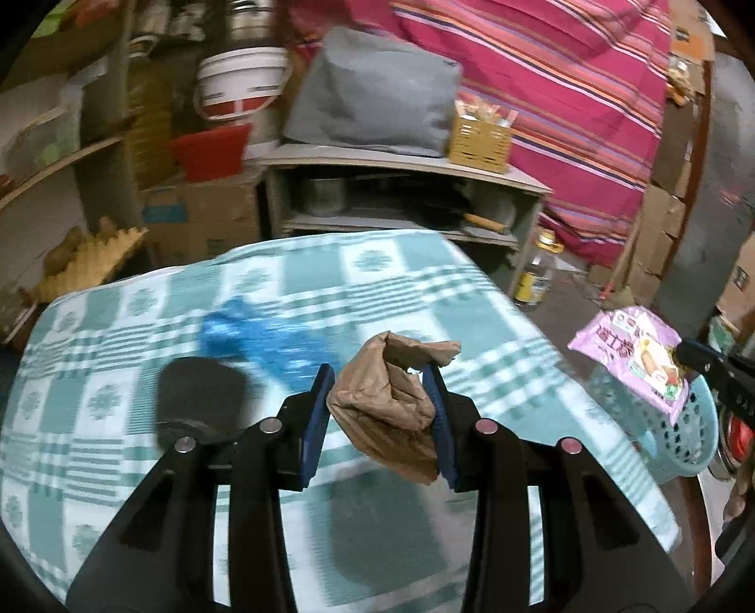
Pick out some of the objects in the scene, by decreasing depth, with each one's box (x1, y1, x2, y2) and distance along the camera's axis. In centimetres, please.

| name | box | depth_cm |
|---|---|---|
| cardboard box | [587, 264, 612, 288] | 131.6 |
| oil bottle | [514, 228, 564, 312] | 101.8 |
| yellow plastic basket | [448, 116, 512, 173] | 63.5 |
| gray bag | [283, 27, 461, 157] | 60.7 |
| white plastic bucket | [195, 47, 290, 121] | 59.5 |
| cardboard box | [142, 169, 261, 266] | 58.3 |
| red plastic container | [170, 123, 252, 182] | 55.7 |
| blue plastic bag | [199, 297, 341, 392] | 21.4 |

